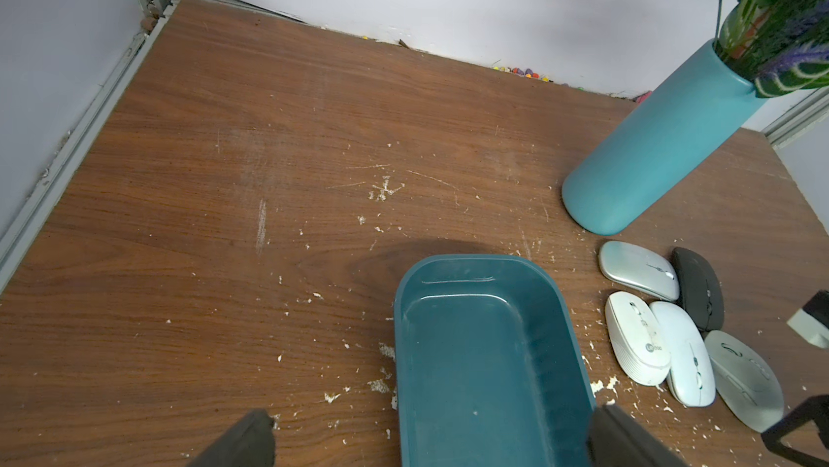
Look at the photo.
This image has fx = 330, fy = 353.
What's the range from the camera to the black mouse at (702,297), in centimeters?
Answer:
42.0 cm
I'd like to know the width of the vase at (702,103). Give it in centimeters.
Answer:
8.1 cm
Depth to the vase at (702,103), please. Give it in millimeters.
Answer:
296 mm
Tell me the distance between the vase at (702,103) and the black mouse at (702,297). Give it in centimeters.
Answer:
24.3 cm
